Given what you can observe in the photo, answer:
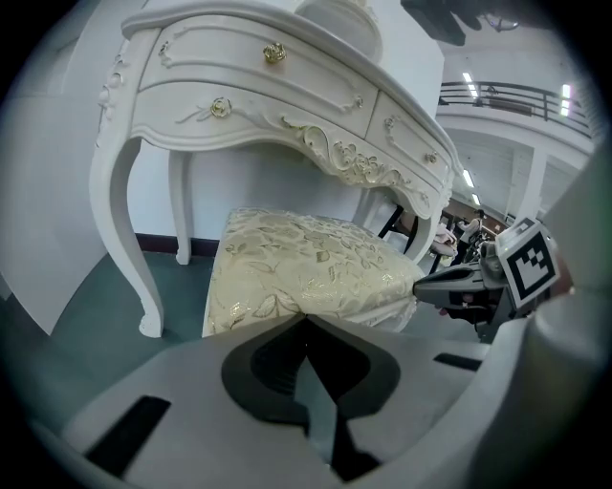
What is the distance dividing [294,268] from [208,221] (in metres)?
0.684

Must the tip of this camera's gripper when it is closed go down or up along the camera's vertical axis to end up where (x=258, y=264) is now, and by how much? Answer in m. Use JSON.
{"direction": "up", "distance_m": 0.036}

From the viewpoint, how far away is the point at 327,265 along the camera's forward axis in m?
0.142

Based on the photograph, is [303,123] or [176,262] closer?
[303,123]

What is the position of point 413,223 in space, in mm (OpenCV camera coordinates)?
(507, -97, 583)

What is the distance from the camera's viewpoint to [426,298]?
0.535ft

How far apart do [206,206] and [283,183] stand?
1.239 feet

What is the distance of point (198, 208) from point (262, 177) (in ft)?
1.095

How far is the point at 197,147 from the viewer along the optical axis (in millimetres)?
145

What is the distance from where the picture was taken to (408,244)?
1.917 feet

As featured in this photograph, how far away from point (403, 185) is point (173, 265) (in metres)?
0.987

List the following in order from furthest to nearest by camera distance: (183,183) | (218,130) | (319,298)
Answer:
(183,183) > (218,130) > (319,298)

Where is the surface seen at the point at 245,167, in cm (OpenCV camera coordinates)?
(-25.6, -33.1, 55.2)

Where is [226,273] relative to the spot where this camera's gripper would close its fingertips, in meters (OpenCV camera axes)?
(-0.078, -0.028, 0.007)

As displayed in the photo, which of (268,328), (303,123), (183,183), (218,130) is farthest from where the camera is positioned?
(183,183)

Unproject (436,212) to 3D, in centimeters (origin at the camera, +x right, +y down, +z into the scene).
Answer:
(48.6, -12.0, 42.2)

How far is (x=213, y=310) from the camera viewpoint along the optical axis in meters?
0.100

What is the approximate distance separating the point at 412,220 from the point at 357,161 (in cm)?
57.0

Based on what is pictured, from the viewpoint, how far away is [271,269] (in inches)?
4.92

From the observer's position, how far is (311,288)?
12.1 cm

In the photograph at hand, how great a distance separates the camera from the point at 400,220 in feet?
2.291

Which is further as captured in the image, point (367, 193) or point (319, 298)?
point (367, 193)

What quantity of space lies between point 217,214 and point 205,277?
1.024ft

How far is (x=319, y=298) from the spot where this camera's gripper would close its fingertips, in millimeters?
13

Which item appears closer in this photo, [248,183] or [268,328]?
[268,328]

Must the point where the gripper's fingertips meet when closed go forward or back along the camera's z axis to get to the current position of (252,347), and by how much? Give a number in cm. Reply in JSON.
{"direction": "back", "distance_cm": 4.8}

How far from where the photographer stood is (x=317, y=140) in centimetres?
20.7
